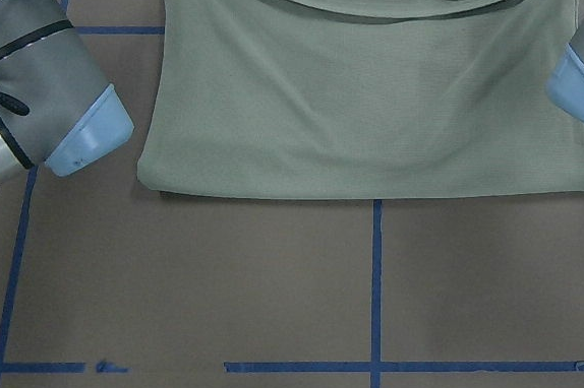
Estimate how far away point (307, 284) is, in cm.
78.8
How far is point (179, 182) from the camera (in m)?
0.809
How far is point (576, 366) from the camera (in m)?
0.761
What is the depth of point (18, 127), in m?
0.547
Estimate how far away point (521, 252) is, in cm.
80.0
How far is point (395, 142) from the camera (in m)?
0.832
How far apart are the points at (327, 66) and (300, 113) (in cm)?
6.9
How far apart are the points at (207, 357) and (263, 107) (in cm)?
28.2
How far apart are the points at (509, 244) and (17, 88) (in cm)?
52.0
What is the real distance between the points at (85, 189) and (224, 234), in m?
0.172
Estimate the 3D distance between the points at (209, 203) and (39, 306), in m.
0.208
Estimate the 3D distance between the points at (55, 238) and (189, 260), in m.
0.154
